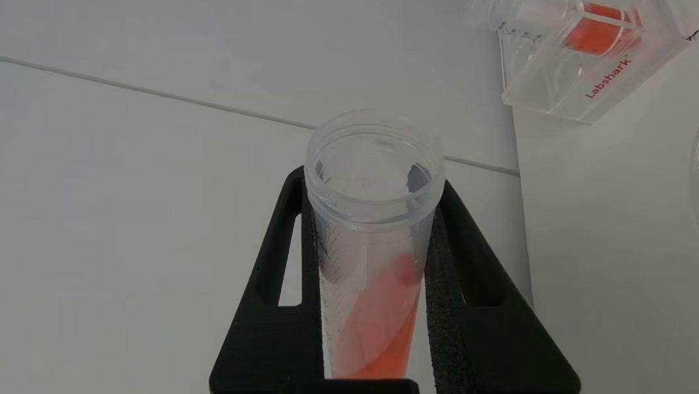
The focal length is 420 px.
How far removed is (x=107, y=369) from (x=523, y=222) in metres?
0.369

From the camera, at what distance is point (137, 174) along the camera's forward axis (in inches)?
13.50

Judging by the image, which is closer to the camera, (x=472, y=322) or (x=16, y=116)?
(x=472, y=322)

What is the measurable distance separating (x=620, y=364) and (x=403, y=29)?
1.260 feet

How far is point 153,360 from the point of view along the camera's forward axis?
287 millimetres

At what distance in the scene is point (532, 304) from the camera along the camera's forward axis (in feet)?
1.215

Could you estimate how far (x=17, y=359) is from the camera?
0.272m

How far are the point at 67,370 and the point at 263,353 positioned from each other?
0.952 feet

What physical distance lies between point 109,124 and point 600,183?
0.404 meters

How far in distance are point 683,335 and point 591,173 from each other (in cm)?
12.7

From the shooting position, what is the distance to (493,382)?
0.210ft

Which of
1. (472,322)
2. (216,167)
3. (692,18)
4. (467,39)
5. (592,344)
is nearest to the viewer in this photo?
(472,322)

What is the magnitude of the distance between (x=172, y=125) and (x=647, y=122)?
36.7 centimetres

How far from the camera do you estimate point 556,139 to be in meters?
0.367

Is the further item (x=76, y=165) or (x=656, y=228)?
(x=76, y=165)

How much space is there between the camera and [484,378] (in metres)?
0.065

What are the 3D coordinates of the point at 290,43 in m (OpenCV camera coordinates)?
(-0.063, -0.163, 0.436)

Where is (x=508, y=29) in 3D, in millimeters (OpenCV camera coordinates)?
(103, -109, 273)

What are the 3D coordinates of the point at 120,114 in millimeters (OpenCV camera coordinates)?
(-205, -73, 359)

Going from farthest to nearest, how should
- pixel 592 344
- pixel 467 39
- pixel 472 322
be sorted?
pixel 467 39
pixel 592 344
pixel 472 322

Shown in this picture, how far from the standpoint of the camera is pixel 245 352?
69 mm

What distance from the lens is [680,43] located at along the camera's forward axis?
0.840 feet

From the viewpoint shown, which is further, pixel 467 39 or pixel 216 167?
pixel 467 39
